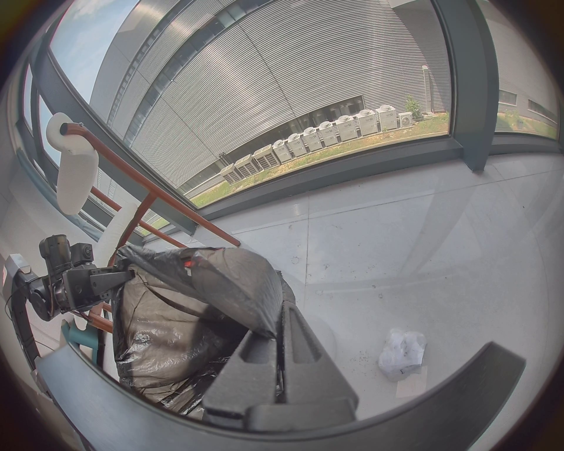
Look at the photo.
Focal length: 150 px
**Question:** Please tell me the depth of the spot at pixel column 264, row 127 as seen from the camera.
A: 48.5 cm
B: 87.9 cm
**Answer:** A: 48.5 cm

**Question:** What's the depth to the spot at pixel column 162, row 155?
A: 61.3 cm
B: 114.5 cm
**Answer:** A: 61.3 cm

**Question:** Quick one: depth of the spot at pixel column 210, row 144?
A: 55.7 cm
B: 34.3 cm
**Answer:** A: 55.7 cm

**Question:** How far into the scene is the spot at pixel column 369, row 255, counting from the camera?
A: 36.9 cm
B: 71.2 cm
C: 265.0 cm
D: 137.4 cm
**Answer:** A: 36.9 cm

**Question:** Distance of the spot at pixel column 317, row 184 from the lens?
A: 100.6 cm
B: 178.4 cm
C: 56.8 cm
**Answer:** C: 56.8 cm

